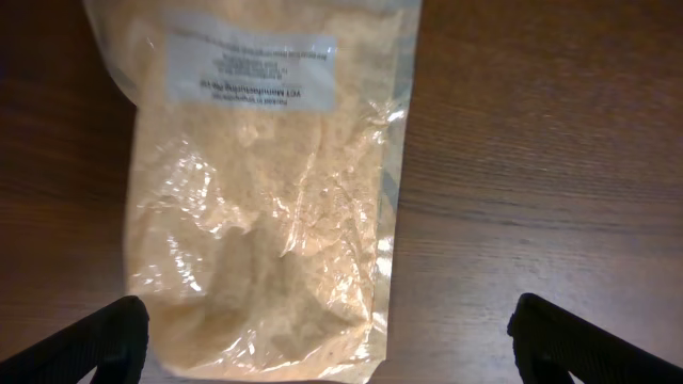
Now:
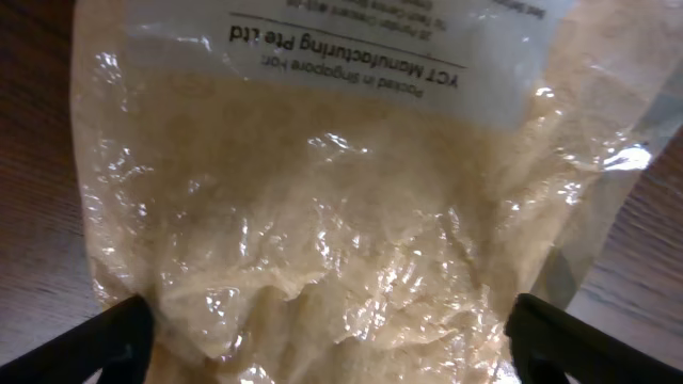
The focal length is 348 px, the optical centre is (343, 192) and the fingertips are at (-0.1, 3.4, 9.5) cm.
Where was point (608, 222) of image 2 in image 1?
[400, 148]
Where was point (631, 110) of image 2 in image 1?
[385, 91]
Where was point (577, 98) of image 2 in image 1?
[360, 90]
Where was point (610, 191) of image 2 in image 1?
[396, 132]
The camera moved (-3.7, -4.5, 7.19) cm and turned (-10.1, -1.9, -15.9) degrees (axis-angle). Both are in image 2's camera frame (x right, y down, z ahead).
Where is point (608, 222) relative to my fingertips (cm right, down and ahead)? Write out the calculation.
In image 1: (400, 148)
Lens distortion: small
Corrected for the turn = (400, 148) rotated by (10.1, 1.9, 15.9) degrees = (433, 104)
Disparity in x = 433 - 608 = -175 px
Pixels from centre = 433 - 343 = 90 px
Depth = (focal length * move right - pixels from centre * move ahead) / disparity = (348 * (-3.7) - 90 * 7.19) / (-175) = (-1287.6 - 647.1) / (-175) = -1934.7 / (-175) = 11.1 cm
Right of the camera ≈ 8.6 cm
Down from the camera ≈ 1.0 cm
Offset = (right, down, depth) - fingertips = (8.6, 1.0, 11.1) - (-0.1, 3.4, 9.5) = (8.7, -2.4, 1.6) cm
Between the fingers? no
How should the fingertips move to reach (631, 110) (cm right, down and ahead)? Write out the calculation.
In image 1: (385, 91)
Lens distortion: small
Corrected for the turn = (385, 91) rotated by (10.1, 1.9, 15.9) degrees = (437, 39)
Disparity in x = 437 - 631 = -194 px
Pixels from centre = 437 - 343 = 94 px
Depth = (focal length * move right - pixels from centre * move ahead) / disparity = (348 * (-3.7) - 94 * 7.19) / (-194) = (-1287.6 - 675.86) / (-194) = -1963.46 / (-194) = 10.1 cm
Right of the camera ≈ 8.5 cm
Down from the camera ≈ -2.5 cm
Offset = (right, down, depth) - fingertips = (8.5, -2.5, 10.1) - (-0.1, 3.4, 9.5) = (8.6, -5.9, 0.6) cm
Between the fingers? no
